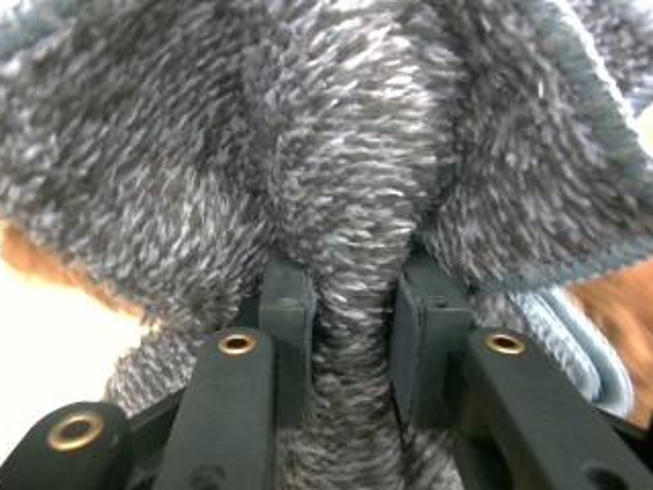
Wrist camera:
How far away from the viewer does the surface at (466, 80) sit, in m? Somewhere near 0.079 m.
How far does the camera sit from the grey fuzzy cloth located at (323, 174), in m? Estimated at 0.080 m.
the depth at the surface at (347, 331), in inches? Looks like 3.5 in.
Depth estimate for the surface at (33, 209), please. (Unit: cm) Around 7.2 cm.
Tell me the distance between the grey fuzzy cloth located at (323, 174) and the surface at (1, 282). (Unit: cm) That's roughly 18.4 cm.
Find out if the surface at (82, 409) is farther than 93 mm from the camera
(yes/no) No
